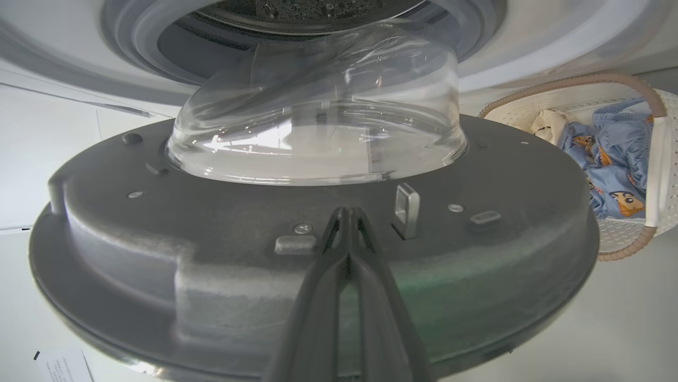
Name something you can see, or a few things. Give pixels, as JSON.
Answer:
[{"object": "washing machine", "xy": [138, 31]}, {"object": "metal latch hook", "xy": [407, 211]}]

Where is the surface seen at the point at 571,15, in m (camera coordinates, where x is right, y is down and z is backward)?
(0.148, -0.122, -0.153)

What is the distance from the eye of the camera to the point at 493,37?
0.20m

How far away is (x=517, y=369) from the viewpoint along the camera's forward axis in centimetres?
53.4

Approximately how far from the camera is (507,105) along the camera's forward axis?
1.216 feet

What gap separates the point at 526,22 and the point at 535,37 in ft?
0.10

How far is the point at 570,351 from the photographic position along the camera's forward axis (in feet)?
1.43

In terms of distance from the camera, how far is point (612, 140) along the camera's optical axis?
0.33 meters

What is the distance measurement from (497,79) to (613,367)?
1.551 feet

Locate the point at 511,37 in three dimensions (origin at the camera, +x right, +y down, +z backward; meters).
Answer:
(0.138, -0.135, -0.198)

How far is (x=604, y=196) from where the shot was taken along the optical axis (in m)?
0.32

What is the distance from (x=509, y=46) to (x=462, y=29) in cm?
4.9

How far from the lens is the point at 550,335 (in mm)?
475

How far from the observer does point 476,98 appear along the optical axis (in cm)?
36.4
